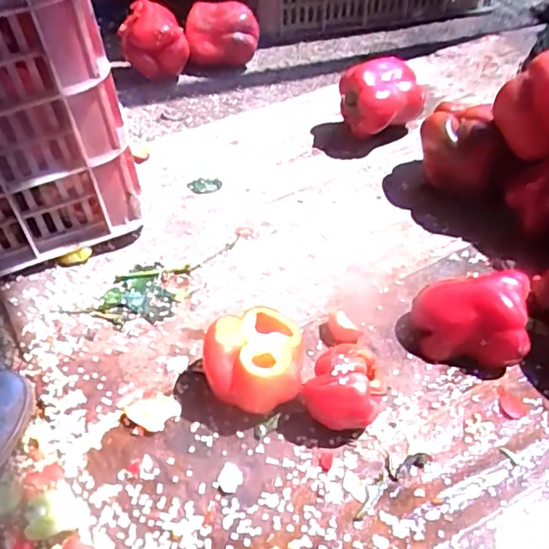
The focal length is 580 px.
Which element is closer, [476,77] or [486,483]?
[486,483]

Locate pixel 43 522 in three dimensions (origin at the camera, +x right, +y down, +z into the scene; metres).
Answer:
(-0.178, 0.192, 0.445)

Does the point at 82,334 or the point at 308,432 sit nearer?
the point at 308,432

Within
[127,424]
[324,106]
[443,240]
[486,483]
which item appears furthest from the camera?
[324,106]

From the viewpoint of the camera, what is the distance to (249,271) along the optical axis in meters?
0.643

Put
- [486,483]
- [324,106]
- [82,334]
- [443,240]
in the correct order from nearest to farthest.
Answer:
[486,483] < [82,334] < [443,240] < [324,106]

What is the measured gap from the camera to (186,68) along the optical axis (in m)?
1.019

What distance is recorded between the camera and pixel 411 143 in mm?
798

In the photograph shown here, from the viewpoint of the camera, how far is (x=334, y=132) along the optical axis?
818mm

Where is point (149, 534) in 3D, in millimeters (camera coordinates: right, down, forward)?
(-97, 203, 448)

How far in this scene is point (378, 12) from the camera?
1.092 m

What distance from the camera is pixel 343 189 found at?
748 millimetres

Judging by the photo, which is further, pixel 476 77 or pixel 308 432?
pixel 476 77

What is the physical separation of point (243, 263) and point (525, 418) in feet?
1.064

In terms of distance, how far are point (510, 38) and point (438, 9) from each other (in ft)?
0.687

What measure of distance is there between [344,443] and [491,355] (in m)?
0.163

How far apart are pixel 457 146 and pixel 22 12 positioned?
1.530 ft

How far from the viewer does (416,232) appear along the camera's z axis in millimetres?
687

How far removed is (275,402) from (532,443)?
0.224 meters

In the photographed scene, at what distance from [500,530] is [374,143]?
52.6cm

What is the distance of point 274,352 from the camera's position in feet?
1.621

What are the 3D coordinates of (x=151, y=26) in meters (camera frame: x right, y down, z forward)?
(-0.200, -0.404, 0.938)

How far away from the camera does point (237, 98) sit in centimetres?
93.8
